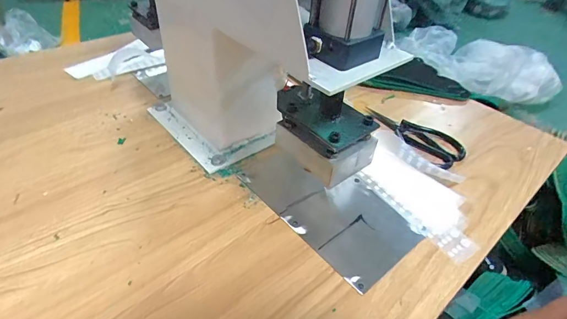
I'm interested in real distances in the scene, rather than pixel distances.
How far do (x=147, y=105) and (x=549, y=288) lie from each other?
1.027 m

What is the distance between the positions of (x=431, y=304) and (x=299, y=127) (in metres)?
0.247

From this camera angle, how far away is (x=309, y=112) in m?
0.417

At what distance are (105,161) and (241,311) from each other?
1.022ft

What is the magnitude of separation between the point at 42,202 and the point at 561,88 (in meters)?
2.459

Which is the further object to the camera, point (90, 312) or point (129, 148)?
point (129, 148)

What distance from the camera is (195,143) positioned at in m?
0.554

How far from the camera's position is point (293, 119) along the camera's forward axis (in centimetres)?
41.3

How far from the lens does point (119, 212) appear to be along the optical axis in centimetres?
44.9

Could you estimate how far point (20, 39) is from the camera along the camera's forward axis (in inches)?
77.27

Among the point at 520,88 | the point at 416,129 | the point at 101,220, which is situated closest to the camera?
the point at 101,220

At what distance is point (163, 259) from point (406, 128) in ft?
1.466

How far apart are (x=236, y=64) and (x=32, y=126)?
0.366 meters

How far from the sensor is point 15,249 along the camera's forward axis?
0.399 metres

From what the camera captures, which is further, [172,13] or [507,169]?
[507,169]

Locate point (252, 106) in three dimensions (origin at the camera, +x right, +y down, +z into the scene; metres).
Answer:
(-0.046, -0.077, 0.512)

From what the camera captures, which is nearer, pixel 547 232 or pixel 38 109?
pixel 38 109

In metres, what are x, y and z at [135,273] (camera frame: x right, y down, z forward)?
(-0.164, 0.127, 0.386)

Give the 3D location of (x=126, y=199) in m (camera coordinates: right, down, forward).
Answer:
(-0.211, 0.054, 0.467)

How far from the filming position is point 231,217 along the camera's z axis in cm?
45.5

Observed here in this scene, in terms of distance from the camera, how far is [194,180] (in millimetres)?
500

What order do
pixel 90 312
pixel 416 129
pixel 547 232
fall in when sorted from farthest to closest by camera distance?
pixel 547 232
pixel 416 129
pixel 90 312

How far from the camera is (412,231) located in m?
0.459
